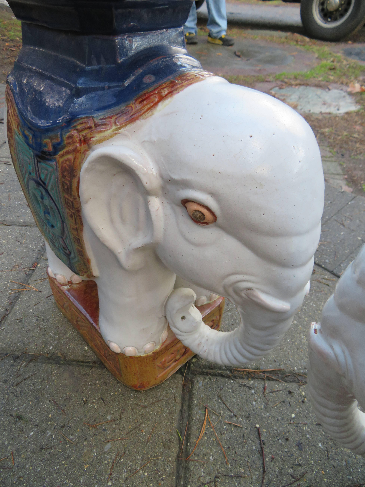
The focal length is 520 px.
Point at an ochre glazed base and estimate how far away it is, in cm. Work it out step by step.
Pixel: (122, 364)
Edges: (57, 304), (185, 361)
Apparent span = sqrt((185 - 57)**2 + (361 - 304)**2) = 140 px
Physical span ~ 24.0 cm
Distance from the camera = focal length * physical span / apparent span = 520 * 24.0 / 140 = 89.1 cm
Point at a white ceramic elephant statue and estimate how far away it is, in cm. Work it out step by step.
Pixel: (203, 220)
Edges: (138, 354), (257, 91)
Apparent span = sqrt((257 - 138)**2 + (354 - 91)**2) = 289 px
Physical span ~ 33.6 cm
Distance from the camera = focal length * physical span / apparent span = 520 * 33.6 / 289 = 60.5 cm
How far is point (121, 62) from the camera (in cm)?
63.0
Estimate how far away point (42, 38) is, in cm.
67.8
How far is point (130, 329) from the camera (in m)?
0.780
